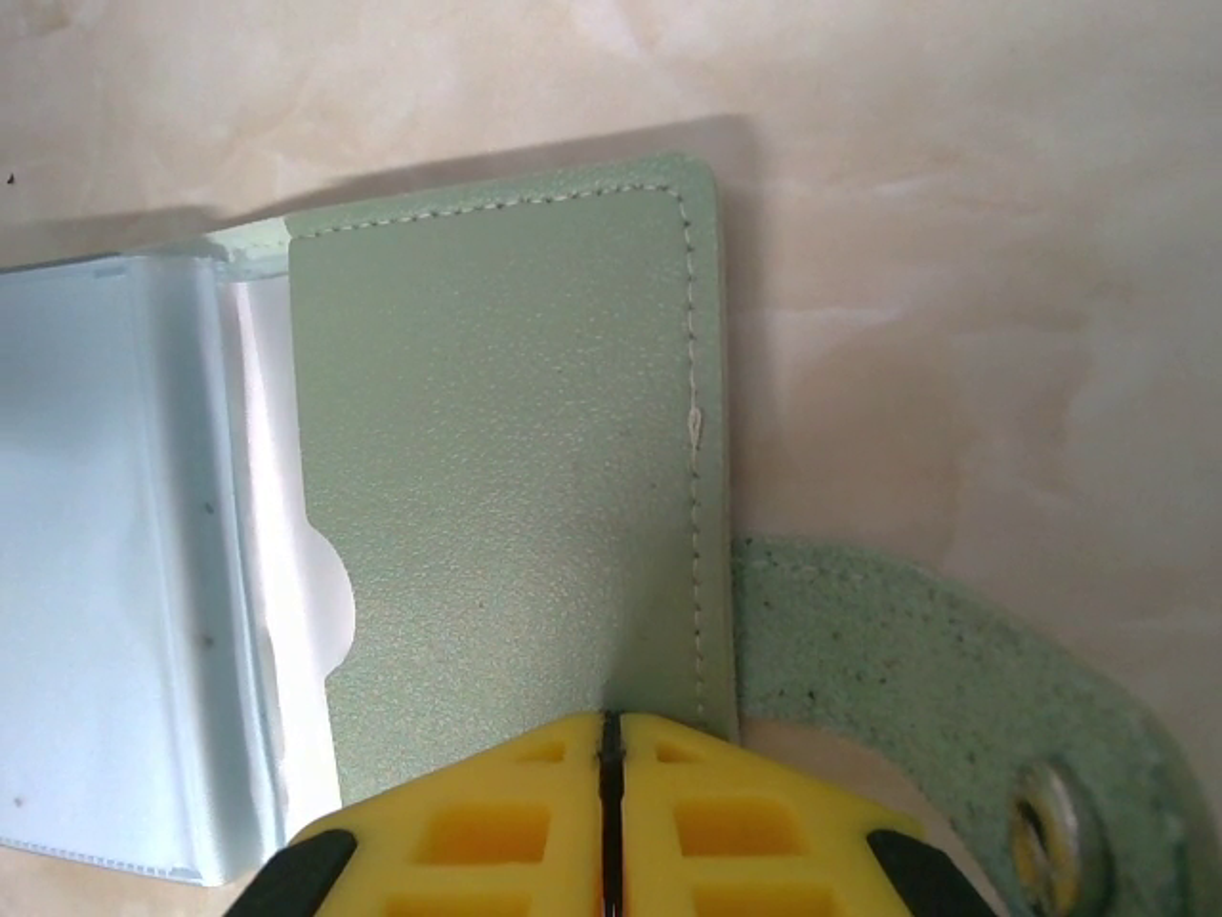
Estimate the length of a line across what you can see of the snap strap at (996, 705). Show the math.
Actual size ≈ 2.2 cm
Opposite edges: (926, 800), (1046, 639)
Apparent size = √((1046 − 926)² + (800 − 639)²) = 201 px
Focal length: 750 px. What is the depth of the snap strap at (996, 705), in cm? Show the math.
Depth = focal length × actual size / apparent size = 750 × 2.2 / 201 = 8.2 cm
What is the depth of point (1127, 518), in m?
0.07
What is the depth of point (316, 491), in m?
0.10
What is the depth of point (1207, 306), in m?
0.07
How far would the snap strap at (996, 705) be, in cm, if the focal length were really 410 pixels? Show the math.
Depth = focal length × actual size / apparent size = 410 × 2.2 / 201 = 4.5 cm
